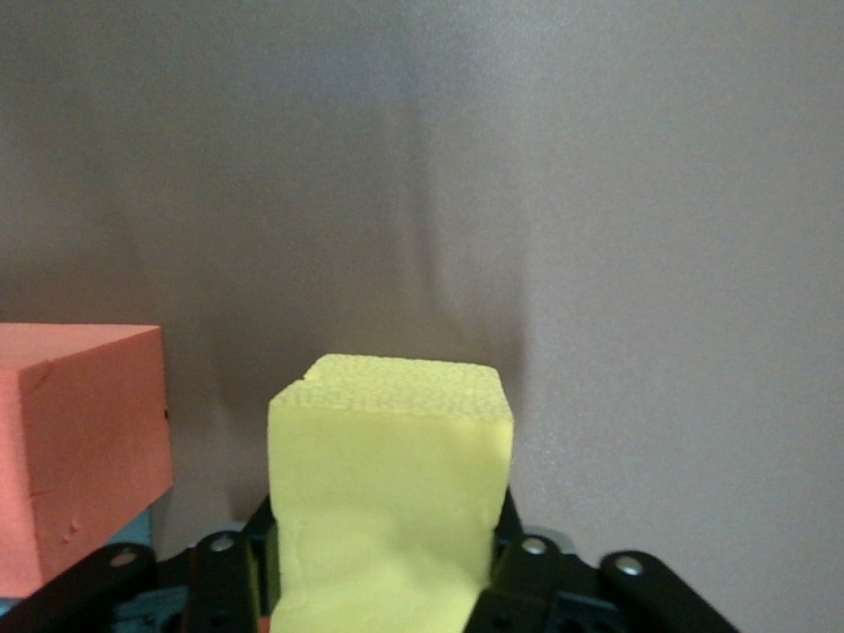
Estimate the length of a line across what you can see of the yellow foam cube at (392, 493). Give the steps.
Physical span ≈ 5.5 cm
Edge pixels: (271, 493), (504, 493)
Apparent span = 504 − 271 = 233 px
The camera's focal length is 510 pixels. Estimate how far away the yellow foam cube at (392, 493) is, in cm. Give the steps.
Depth = focal length × physical span / apparent span = 510 × 5.5 / 233 = 12.0 cm
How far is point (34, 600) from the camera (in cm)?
9.3
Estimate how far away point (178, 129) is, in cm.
16.5
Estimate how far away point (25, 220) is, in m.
0.170
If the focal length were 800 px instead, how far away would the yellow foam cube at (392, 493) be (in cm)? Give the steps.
Depth = focal length × physical span / apparent span = 800 × 5.5 / 233 = 18.9 cm
